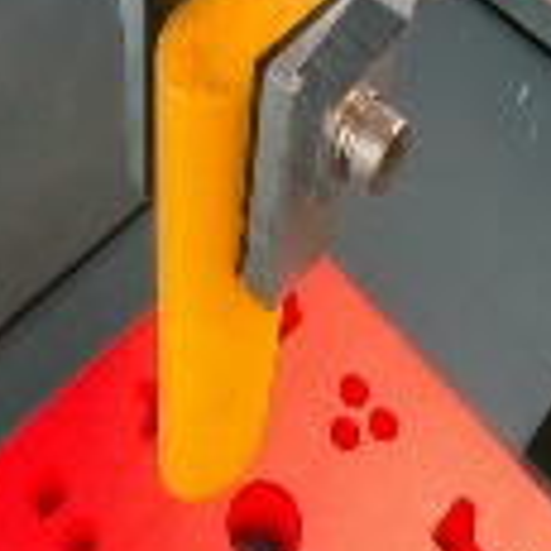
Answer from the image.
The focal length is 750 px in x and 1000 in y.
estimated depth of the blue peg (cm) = blue peg not visible
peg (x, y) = (x=218, y=265)
